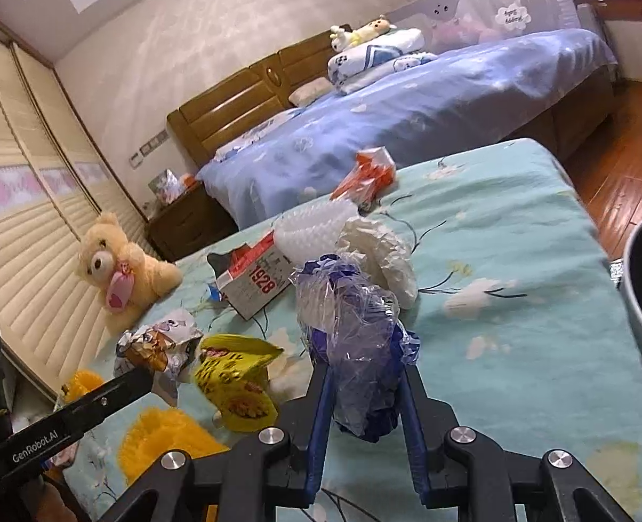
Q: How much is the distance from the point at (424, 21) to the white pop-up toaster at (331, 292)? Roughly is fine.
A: I'd need a view that shows the white pop-up toaster, and this one doesn't.
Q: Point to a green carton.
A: The camera can't see the green carton from here.
